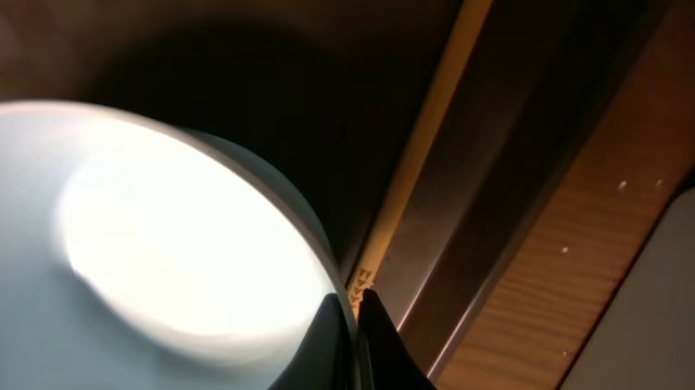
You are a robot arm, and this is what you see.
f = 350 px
(1) Where's the bowl at (164, 238) relative to the claw, left or right?
Solution: left
(2) How far is the bowl at (164, 238) from where the picture was taken? A rough figure will do.
Solution: approximately 5 in
